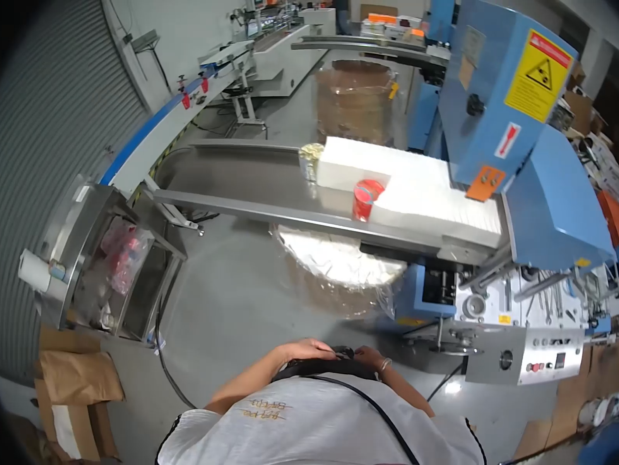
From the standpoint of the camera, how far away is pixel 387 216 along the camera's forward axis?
1.924 ft

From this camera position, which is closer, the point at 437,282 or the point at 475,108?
the point at 475,108

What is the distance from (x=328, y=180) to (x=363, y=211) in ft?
0.503

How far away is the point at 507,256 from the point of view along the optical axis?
17.14 inches

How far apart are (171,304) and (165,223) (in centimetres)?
61.7

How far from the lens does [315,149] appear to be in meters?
0.702

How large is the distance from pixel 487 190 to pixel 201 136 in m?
2.860

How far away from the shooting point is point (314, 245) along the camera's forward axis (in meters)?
0.918

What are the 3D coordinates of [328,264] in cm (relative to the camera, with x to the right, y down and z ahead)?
(6.8, 11.5, 85.4)

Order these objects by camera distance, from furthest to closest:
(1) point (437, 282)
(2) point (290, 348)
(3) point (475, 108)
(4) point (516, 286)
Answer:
(1) point (437, 282) → (4) point (516, 286) → (2) point (290, 348) → (3) point (475, 108)

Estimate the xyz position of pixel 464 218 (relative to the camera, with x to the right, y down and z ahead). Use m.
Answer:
(0.395, -0.038, 0.517)

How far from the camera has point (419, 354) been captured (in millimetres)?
1167

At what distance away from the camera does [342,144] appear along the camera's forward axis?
2.233 ft

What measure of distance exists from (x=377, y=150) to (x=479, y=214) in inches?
13.74

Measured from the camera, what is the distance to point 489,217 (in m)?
0.510

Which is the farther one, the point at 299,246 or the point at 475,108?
the point at 299,246

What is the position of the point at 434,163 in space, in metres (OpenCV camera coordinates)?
(0.359, -0.203, 0.604)

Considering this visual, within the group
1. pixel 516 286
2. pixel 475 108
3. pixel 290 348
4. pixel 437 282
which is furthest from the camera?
pixel 437 282

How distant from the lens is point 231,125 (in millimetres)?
2338

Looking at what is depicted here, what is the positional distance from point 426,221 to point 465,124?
0.267 meters

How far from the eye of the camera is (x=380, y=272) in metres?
0.837

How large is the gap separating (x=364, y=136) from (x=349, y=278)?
1.283 meters
